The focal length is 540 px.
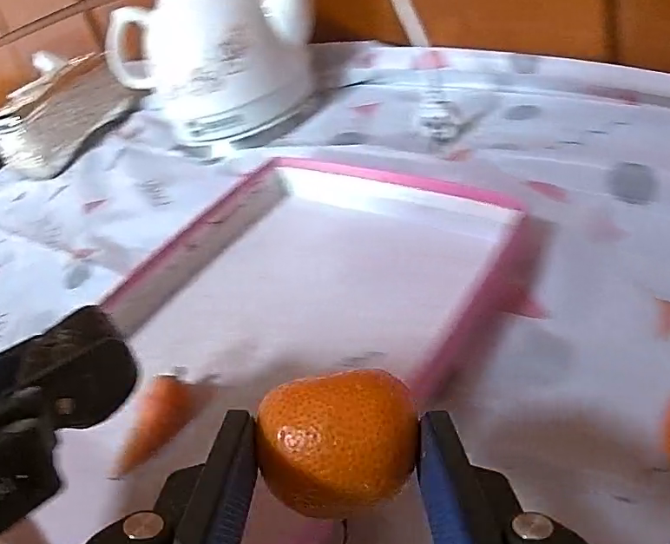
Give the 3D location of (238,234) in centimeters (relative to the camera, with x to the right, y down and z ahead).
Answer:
(-6.5, -2.5, 35.3)

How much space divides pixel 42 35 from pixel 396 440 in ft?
3.417

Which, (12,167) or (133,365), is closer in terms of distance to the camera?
(133,365)

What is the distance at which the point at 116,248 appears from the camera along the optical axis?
0.392m

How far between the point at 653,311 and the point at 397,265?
141 mm

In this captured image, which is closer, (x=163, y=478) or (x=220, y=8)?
(x=163, y=478)

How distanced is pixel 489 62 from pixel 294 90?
17.6 cm

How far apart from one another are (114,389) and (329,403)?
0.308 feet

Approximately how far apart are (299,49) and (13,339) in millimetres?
346

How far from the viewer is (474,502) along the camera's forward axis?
83 millimetres

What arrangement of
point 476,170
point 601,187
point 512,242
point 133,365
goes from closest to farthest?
1. point 133,365
2. point 512,242
3. point 601,187
4. point 476,170

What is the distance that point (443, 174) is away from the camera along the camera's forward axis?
334 mm

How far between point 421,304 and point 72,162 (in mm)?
515

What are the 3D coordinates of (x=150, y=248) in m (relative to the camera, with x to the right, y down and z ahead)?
(-0.136, -0.018, 0.377)

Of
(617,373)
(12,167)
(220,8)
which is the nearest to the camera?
(617,373)

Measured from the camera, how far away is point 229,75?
16.67 inches

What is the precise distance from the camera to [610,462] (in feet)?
0.604

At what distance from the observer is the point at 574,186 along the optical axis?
31.1 cm

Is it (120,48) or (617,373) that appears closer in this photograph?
(617,373)

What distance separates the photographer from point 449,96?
0.445 metres

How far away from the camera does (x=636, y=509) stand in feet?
0.546

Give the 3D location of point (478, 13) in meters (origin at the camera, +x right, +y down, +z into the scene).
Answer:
(0.131, -0.237, 0.435)

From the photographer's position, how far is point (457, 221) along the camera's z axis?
11.96 inches
